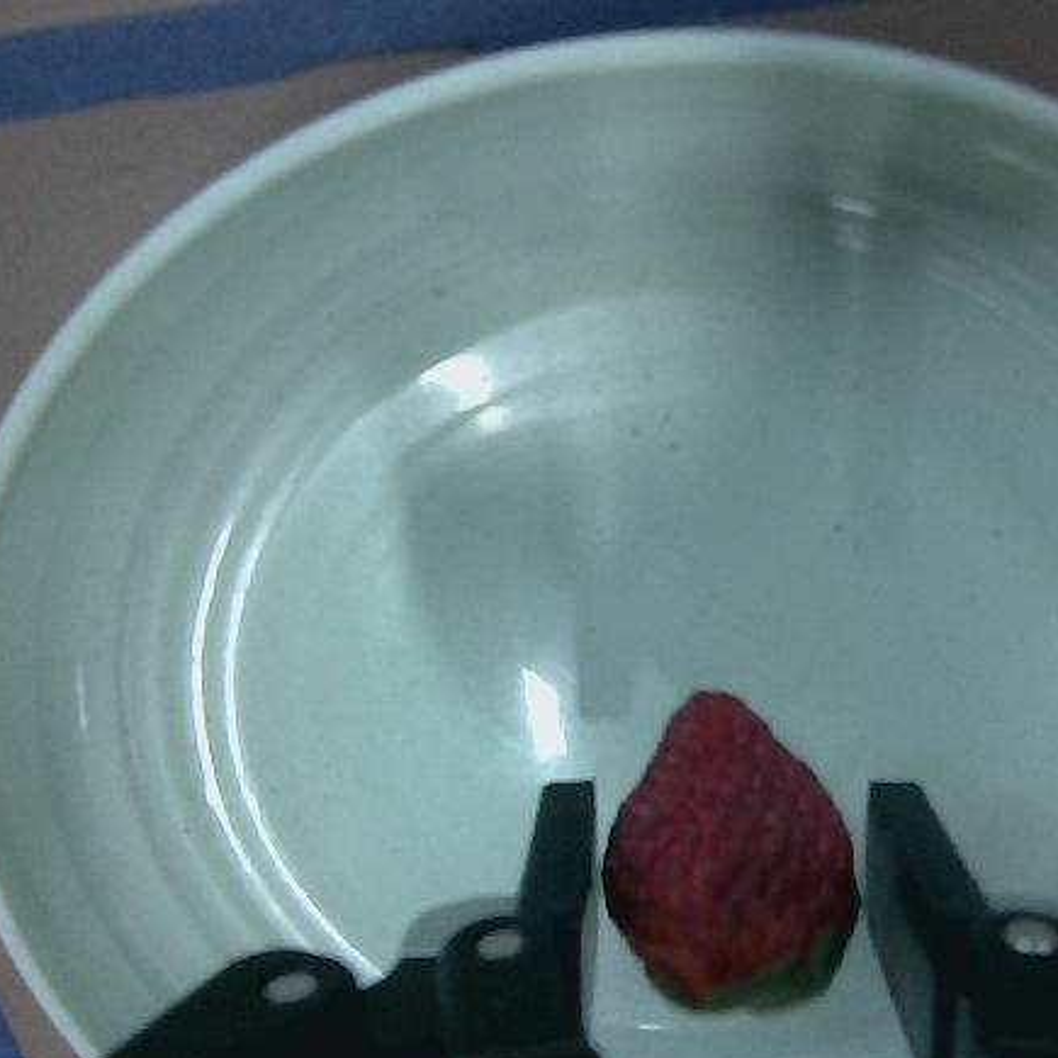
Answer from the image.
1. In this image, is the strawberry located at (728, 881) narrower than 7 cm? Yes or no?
Yes
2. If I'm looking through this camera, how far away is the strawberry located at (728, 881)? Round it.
Around 13 cm
